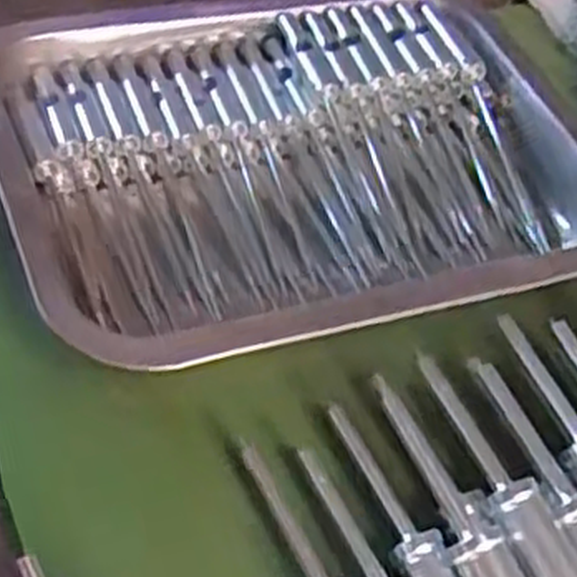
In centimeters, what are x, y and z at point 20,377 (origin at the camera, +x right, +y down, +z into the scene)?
(-9.9, 3.3, 34.0)

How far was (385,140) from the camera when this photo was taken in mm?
467

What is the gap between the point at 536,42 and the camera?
52.7 cm

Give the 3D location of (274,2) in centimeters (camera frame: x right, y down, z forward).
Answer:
(-0.8, -13.4, 45.9)

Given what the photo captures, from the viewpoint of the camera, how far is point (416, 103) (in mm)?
464

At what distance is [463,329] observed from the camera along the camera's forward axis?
0.401 metres

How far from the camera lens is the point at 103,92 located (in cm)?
40.7

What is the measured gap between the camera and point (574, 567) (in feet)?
1.035

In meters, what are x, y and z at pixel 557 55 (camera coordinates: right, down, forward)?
(0.139, -0.121, 0.526)

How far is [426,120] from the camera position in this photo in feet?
1.544

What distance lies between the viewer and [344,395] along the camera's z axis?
0.375m

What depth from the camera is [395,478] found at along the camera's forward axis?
37.2cm

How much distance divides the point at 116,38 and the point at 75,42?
0.066ft
